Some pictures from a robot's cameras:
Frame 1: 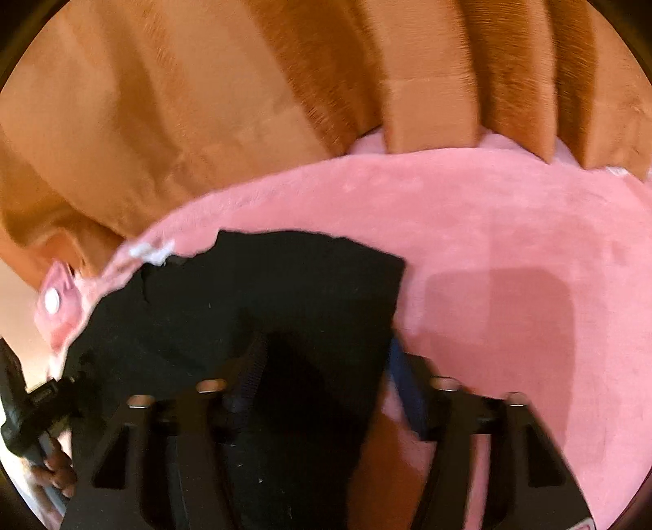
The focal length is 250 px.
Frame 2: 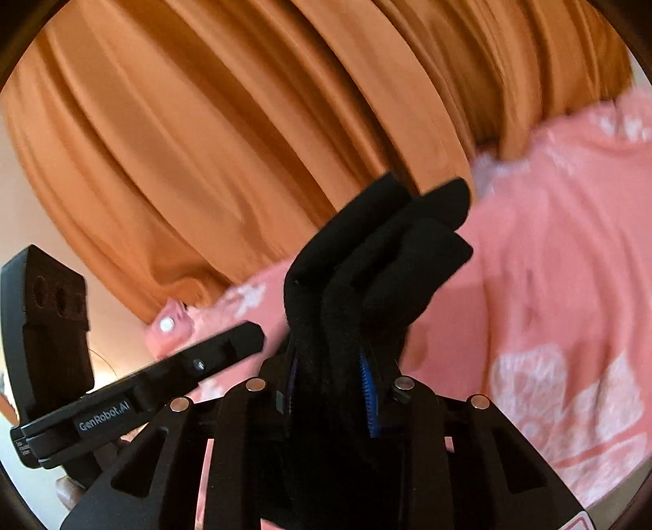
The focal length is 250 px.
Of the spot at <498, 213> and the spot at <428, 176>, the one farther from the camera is the spot at <428, 176>.
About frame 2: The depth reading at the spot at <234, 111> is 39.6 cm.
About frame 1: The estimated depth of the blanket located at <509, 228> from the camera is 13.2 cm.
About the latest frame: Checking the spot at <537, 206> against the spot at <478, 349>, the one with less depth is the spot at <478, 349>.
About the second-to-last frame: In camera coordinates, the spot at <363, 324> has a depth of 13.6 cm.
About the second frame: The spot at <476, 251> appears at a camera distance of 35.9 cm.
